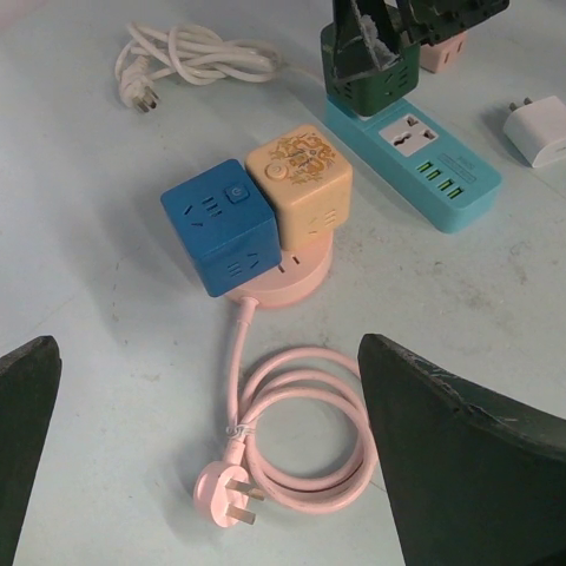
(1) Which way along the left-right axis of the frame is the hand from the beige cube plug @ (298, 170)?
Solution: left
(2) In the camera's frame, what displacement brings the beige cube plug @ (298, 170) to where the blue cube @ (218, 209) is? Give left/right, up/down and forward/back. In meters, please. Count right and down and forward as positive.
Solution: -0.052, 0.026, -0.003
